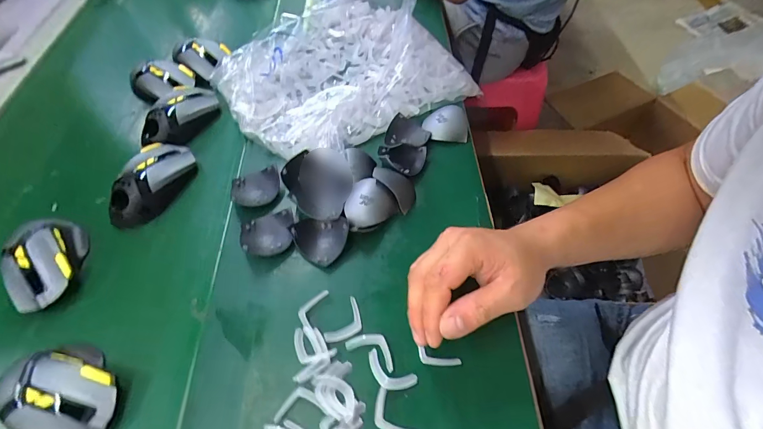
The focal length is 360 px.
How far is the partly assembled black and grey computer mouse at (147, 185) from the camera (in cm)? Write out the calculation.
Edges: (185, 146), (114, 226)
True span ≈ 13.2 cm
Span in pixels = √((185 - 114)² + (226 - 146)²) = 107 px
Depth = focal length · true span / span in pixels = 360 · 13.2 / 107 = 44.4 cm
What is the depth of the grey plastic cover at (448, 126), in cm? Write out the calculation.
Edges: (421, 124), (468, 123)
True span ≈ 6.3 cm
Span in pixels = √((468 - 421)² + (124 - 123)²) = 47 px
Depth = focal length · true span / span in pixels = 360 · 6.3 / 47 = 48.3 cm
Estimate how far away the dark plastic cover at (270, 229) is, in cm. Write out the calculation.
Edges: (240, 237), (293, 237)
True span ≈ 5.7 cm
Span in pixels = 293 - 240 = 53 px
Depth = focal length · true span / span in pixels = 360 · 5.7 / 53 = 38.7 cm
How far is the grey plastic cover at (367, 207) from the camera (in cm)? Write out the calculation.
Edges: (345, 217), (392, 194)
True span ≈ 5.8 cm
Span in pixels = √((392 - 345)² + (217 - 194)²) = 52 px
Depth = focal length · true span / span in pixels = 360 · 5.8 / 52 = 40.2 cm
